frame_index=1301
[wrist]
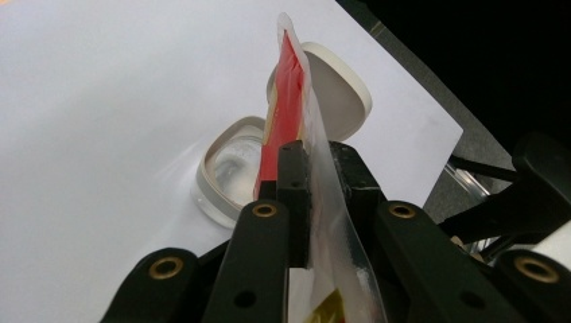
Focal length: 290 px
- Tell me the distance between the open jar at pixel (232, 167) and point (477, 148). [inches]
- 52.9 inches
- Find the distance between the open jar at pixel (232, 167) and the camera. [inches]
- 12.7 inches
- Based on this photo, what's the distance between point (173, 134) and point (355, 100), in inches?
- 8.1 inches
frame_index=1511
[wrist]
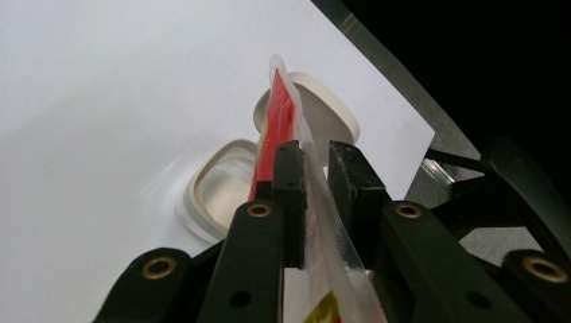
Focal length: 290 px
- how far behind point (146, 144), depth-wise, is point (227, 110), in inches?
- 1.9 inches
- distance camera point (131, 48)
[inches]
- 12.6 inches
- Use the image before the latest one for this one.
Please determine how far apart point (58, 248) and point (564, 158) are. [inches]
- 23.1 inches
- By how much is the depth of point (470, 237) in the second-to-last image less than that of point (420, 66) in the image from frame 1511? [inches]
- 22.8 inches
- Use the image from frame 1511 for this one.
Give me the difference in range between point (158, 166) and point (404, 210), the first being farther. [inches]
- 8.9 inches
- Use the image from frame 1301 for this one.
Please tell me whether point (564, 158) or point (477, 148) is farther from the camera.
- point (477, 148)
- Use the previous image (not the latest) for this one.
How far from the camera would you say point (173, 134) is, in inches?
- 12.3 inches
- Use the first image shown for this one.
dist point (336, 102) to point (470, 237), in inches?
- 18.6 inches
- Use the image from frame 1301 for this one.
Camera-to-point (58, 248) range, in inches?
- 9.8 inches
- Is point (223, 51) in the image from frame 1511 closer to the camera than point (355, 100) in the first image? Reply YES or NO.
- NO
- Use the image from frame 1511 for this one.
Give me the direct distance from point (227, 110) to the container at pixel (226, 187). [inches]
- 3.7 inches
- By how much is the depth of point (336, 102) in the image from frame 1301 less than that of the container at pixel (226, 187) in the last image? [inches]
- 4.9 inches
